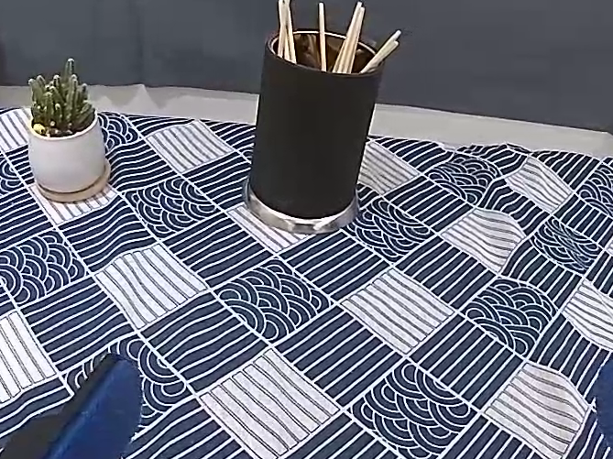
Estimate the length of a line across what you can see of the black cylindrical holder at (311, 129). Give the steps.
Actual span ≈ 10.0 cm
Edges: (257, 124), (366, 142)
Span in the image = √((366 − 257)² + (142 − 124)²) = 110 px
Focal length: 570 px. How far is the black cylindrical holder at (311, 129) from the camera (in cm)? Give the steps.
Depth = focal length × actual span ÷ span in the image = 570 × 10.0 ÷ 110 = 51.8 cm
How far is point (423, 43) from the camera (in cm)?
69.4
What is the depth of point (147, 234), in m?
0.489
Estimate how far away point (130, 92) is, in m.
0.684
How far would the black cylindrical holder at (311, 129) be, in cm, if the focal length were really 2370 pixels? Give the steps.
Depth = focal length × actual span ÷ span in the image = 2370 × 10.0 ÷ 110 = 215.5 cm
